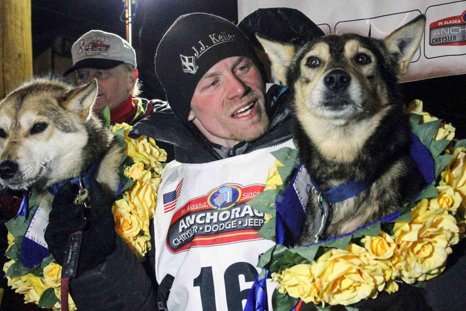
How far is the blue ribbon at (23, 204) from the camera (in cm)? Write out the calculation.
Edges: (28, 189), (19, 216)
Actual size: about 13.8 cm
Size in the image = sqrt((28 - 19)^2 + (216 - 189)^2) = 28 px
Focal length: about 410 px
Depth = focal length * actual size / size in the image = 410 * 13.8 / 28 = 202.1 cm
